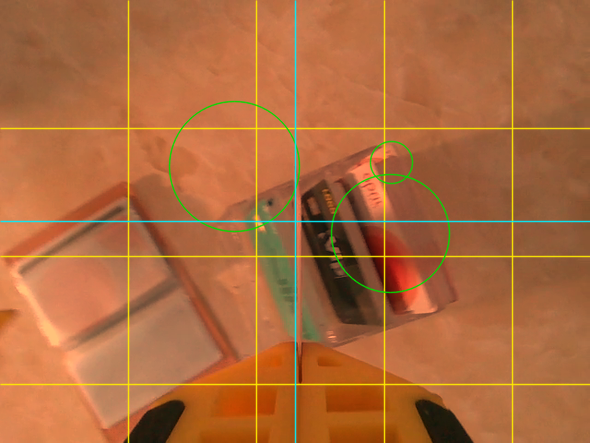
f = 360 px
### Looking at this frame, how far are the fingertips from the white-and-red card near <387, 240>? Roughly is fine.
12 centimeters

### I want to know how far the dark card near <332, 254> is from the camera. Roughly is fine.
23 centimeters

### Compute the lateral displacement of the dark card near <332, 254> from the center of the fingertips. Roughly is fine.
2 centimeters to the right

